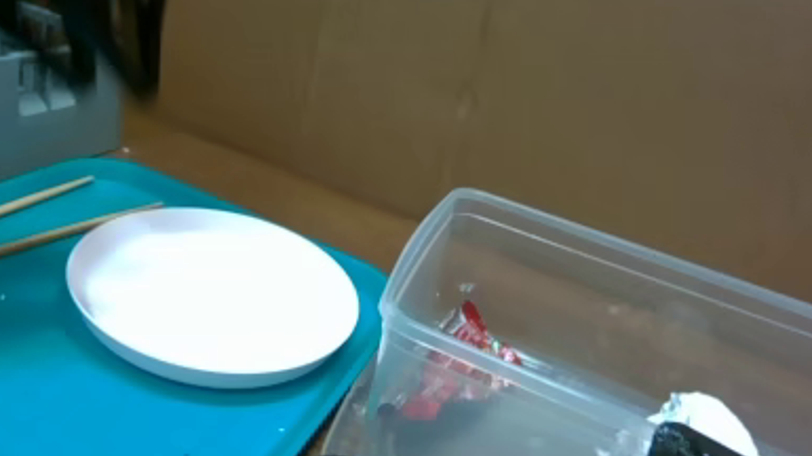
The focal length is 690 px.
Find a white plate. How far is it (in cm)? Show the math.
Position in the image: (218, 300)
Edges: (74, 298), (357, 298)
Size in pixels = 357 − 74 = 283 px
Physical size ≈ 17.8 cm
Depth = focal length × physical size ÷ size in pixels = 690 × 17.8 ÷ 283 = 43.4 cm
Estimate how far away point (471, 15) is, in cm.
57.5
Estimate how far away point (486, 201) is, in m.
0.428
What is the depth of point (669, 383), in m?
0.433
